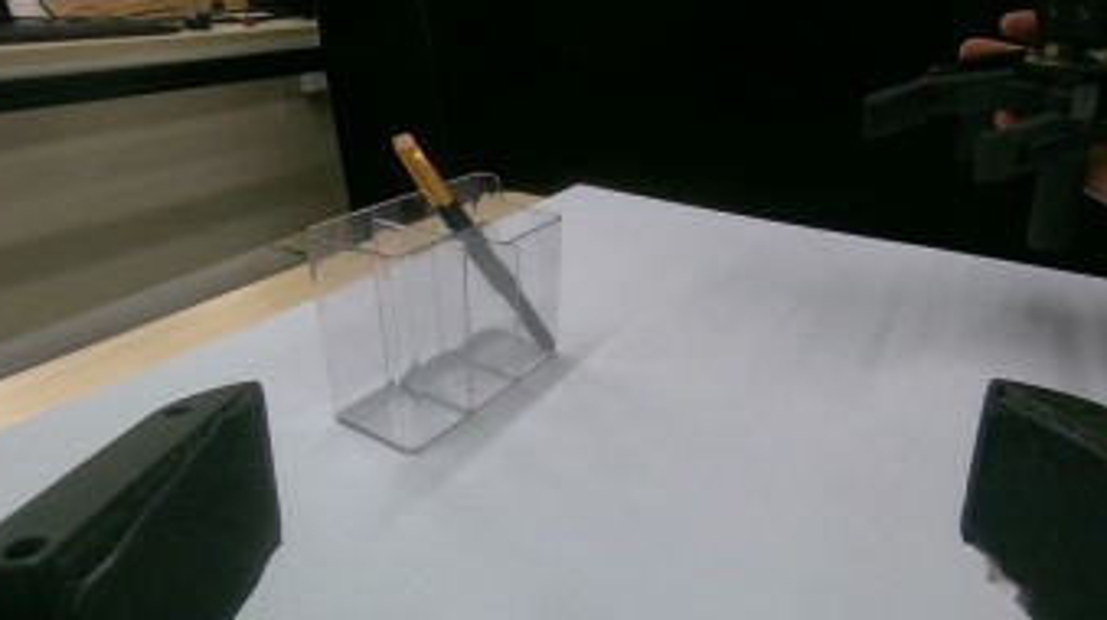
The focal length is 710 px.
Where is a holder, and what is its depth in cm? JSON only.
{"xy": [435, 298], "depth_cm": 31.4}
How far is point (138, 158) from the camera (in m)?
1.467
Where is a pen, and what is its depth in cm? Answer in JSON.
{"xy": [445, 203], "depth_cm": 37.2}
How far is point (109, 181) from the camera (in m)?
1.426
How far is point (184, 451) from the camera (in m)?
0.075
